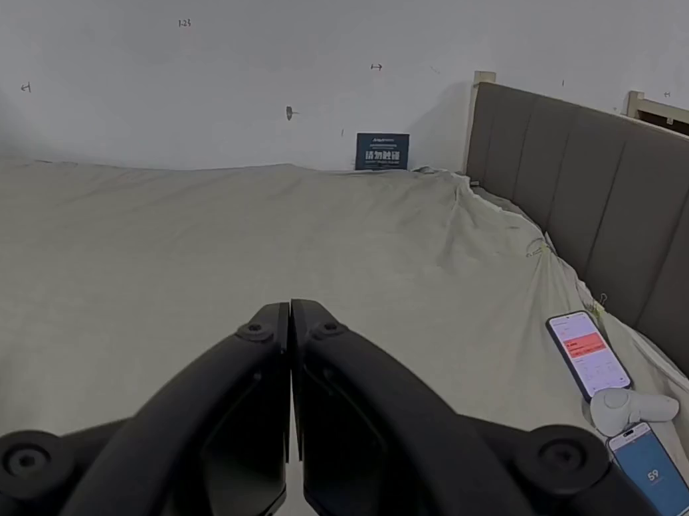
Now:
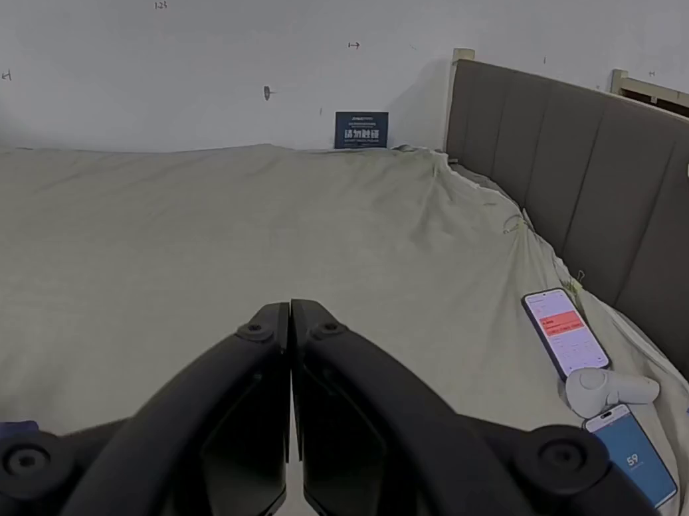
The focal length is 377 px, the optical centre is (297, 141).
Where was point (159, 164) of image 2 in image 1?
[181, 182]
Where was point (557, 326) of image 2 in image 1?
[580, 348]
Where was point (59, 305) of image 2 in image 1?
[84, 325]
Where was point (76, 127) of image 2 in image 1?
[96, 141]
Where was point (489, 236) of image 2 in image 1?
[513, 260]
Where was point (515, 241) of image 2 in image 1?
[538, 264]
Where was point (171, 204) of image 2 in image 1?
[195, 224]
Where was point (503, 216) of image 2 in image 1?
[527, 239]
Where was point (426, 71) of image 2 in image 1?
[447, 93]
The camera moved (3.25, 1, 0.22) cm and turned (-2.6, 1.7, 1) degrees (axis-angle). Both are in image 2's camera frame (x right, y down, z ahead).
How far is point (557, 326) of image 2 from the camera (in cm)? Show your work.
Match in image 1: (580, 348)
Lens distortion: too large to triangulate
Depth ≈ 40.6 cm
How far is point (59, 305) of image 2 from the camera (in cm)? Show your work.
Match in image 1: (84, 325)
Lens distortion: too large to triangulate
Depth ≈ 44.9 cm
